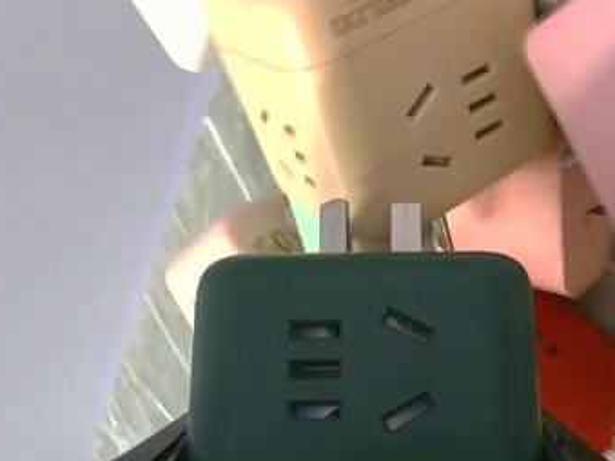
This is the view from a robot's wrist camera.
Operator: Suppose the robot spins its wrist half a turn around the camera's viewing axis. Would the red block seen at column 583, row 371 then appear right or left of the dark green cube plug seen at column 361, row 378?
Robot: left
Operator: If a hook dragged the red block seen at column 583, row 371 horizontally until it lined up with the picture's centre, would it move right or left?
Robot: left
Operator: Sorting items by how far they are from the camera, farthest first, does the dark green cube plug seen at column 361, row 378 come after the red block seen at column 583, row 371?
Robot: yes
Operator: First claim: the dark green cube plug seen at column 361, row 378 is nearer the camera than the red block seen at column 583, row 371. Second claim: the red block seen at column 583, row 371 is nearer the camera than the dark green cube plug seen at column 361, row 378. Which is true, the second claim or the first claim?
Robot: the first claim
